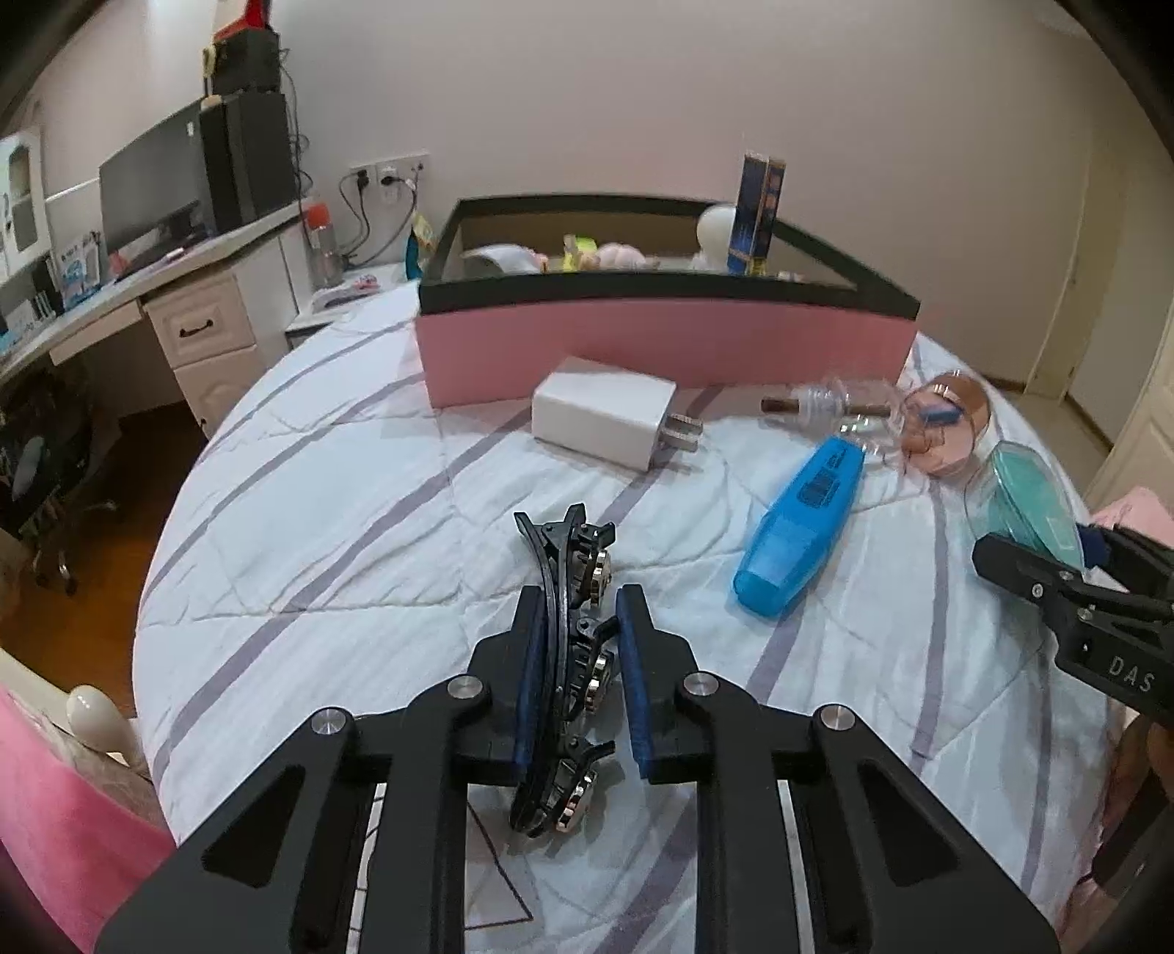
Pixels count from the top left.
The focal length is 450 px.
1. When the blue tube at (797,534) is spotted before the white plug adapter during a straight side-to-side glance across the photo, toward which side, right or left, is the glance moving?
Left.
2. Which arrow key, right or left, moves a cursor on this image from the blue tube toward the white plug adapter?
Left.
